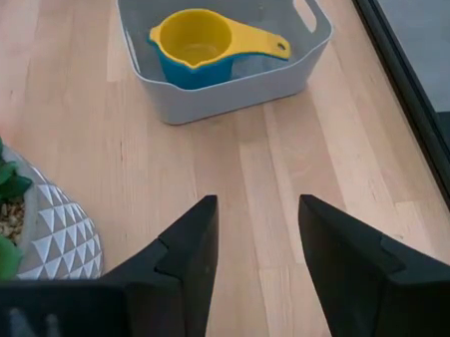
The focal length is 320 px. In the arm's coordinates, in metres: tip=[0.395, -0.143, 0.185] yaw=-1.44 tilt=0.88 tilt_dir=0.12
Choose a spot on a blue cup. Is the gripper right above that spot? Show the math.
Blue cup: pixel (180, 75)
Where the gripper would land: (240, 291)
Error right in the picture ≈ -0.062 m
Error up in the picture ≈ 0.197 m
Picture right, in the arm's axes = (cos(yaw), sin(yaw)) = (cos(-1.44), sin(-1.44)) = (0.130, -0.991)
Picture up, in the arm's axes = (-sin(yaw), cos(yaw)) = (0.991, 0.130)
Move = error right * picture right + error up * picture up = -0.062 * (0.130, -0.991) + 0.197 * (0.991, 0.130) = (0.187, 0.087) m
Goal = tip + move = (0.395, -0.143) + (0.187, 0.087) = (0.582, -0.056) m
Distance to move = sqrt(0.187^2 + 0.087^2) = 0.206 m
Lined up (within 0.02 m)? 0.206 >= 0.02, so no
